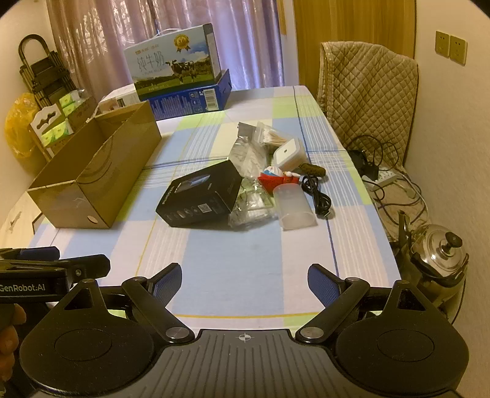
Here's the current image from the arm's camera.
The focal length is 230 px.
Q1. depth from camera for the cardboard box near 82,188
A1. 32.6cm

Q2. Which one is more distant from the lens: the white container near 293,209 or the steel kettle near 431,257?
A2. the steel kettle

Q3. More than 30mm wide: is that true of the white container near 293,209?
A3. yes

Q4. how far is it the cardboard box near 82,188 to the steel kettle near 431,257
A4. 77.3cm

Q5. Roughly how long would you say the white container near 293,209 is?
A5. 7.6cm

